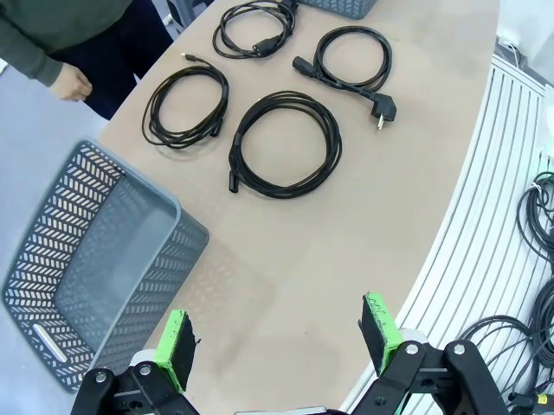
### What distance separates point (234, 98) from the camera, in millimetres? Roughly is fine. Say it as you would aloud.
Four hundred ninety millimetres.

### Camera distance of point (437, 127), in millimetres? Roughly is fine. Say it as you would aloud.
Four hundred forty-six millimetres.

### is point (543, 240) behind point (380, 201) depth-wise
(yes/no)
Yes.

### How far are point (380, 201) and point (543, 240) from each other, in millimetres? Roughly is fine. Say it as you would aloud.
Four hundred forty-six millimetres.

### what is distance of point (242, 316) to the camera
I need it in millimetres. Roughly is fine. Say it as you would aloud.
Four hundred fourteen millimetres.

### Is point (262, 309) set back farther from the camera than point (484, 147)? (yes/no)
No.

